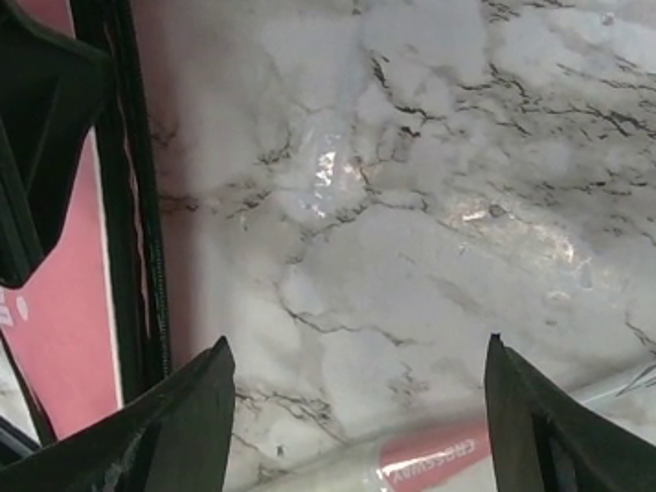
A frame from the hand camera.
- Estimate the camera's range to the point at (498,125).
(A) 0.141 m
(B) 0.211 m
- B
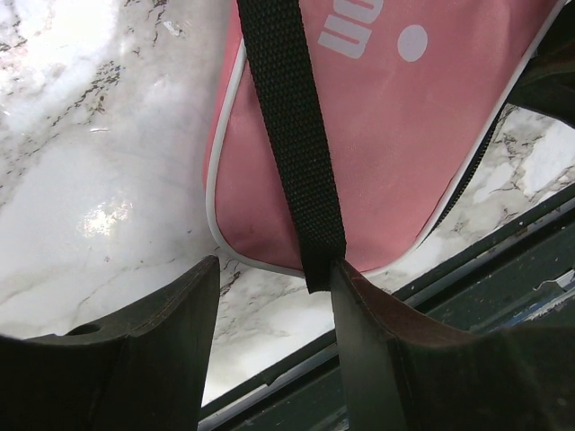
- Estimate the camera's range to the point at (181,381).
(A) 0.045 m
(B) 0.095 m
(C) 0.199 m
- B
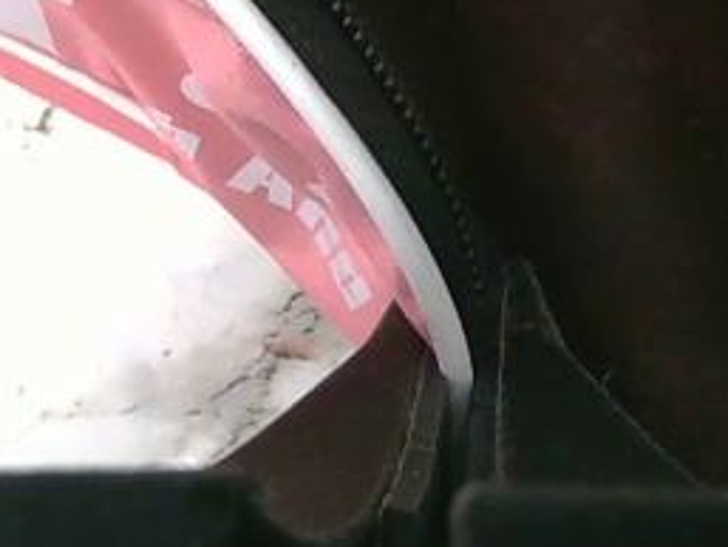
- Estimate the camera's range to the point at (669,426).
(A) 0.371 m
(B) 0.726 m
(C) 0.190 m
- C
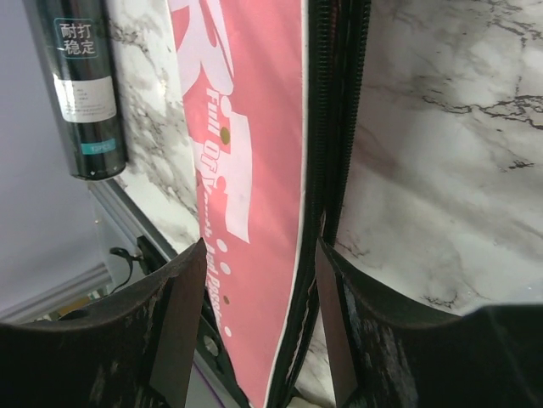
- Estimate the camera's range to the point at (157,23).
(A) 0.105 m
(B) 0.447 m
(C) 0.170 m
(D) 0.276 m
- D
